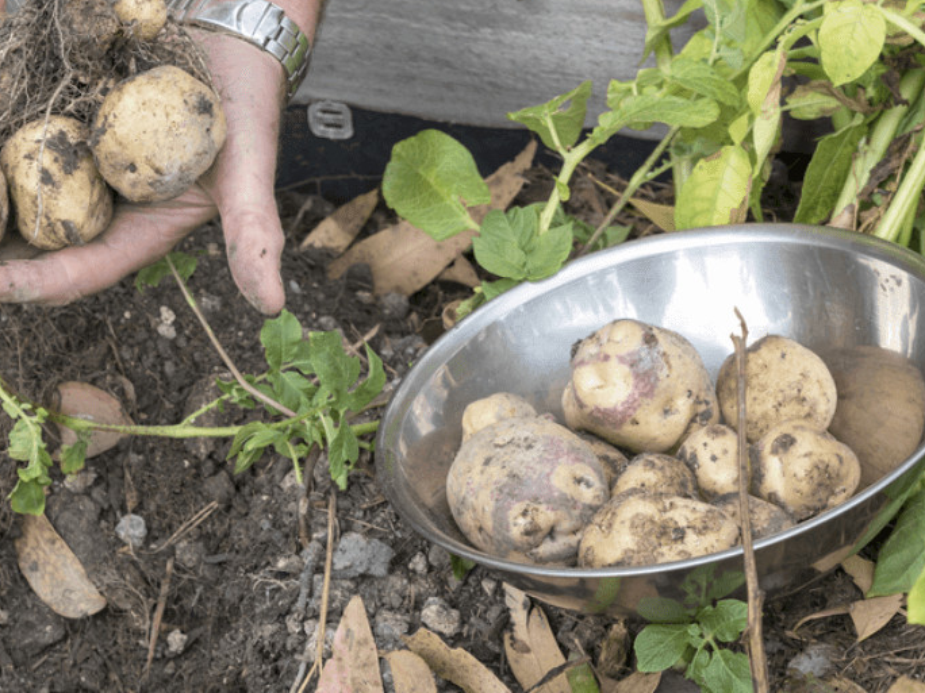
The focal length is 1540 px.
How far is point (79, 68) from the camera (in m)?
0.738
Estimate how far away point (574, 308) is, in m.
0.733
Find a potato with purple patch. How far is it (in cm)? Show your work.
Position in the image: (525, 491)
Opposite edges: (446, 473), (601, 505)
Apparent span = √((601 - 446)² + (505 - 473)²) = 158 px
Physical span ≈ 6.6 cm
Depth = focal length × physical span / apparent span = 1540 × 6.6 / 158 = 64.3 cm
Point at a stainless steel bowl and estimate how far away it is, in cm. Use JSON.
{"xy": [699, 311], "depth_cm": 73.0}
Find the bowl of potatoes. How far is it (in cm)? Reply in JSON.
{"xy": [664, 412], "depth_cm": 67.7}
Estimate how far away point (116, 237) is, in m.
0.752
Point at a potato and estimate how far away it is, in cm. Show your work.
Position in the image: (655, 531)
Opposite edges: (580, 538), (734, 524)
Apparent span = √((734 - 580)² + (538 - 524)²) = 155 px
Physical span ≈ 6.2 cm
Depth = focal length × physical span / apparent span = 1540 × 6.2 / 155 = 61.6 cm
